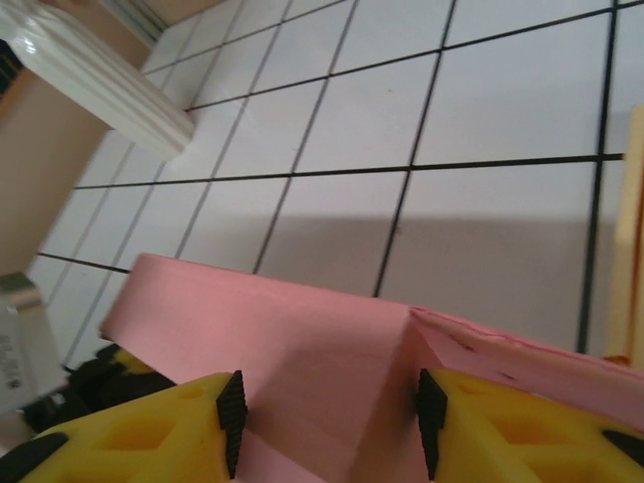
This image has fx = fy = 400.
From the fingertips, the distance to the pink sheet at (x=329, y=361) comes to 0.007 m.
